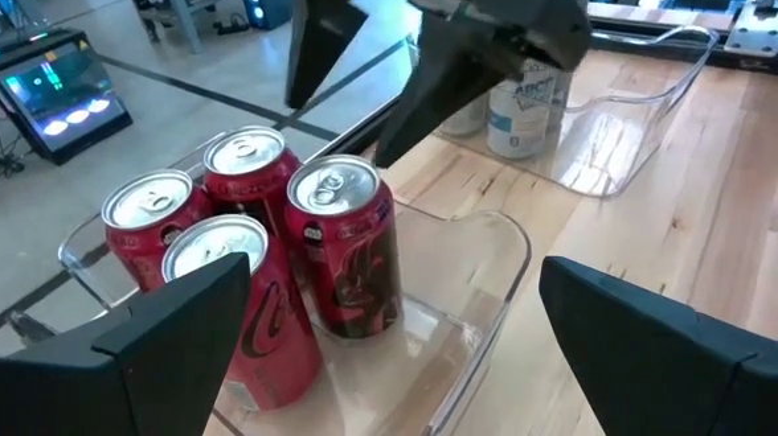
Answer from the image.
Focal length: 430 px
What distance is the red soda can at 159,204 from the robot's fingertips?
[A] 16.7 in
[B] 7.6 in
[B] 7.6 in
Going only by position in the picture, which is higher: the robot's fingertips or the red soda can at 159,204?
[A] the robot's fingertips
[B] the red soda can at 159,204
[B] the red soda can at 159,204
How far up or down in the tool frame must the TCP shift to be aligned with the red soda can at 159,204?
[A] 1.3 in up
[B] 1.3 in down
[B] 1.3 in down
